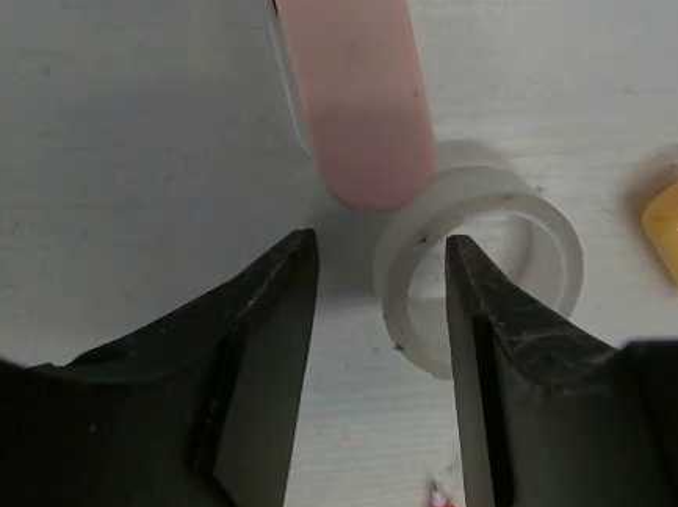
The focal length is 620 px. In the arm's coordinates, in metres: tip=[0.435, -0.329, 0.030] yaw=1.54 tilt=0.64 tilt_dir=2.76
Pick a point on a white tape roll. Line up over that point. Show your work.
White tape roll: pixel (467, 194)
Where the gripper would land: (379, 247)
Error right in the image: about 0.020 m
Error up in the image: about 0.015 m
Image right, in the arm's axes = (cos(yaw), sin(yaw)) = (cos(1.54), sin(1.54)) = (0.031, 1.000)
Image up, in the arm's axes = (-sin(yaw), cos(yaw)) = (-1.000, 0.031)
Move = error right * image right + error up * image up = 0.020 * (0.031, 1.000) + 0.015 * (-1.000, 0.031) = (-0.014, 0.020) m
Target = tip + move = (0.435, -0.329) + (-0.014, 0.020) = (0.421, -0.309) m
Length of the move = sqrt((-0.014)^2 + 0.020^2) = 0.024 m
Already lined up (within 0.02 m)? 0.024 >= 0.02, so no
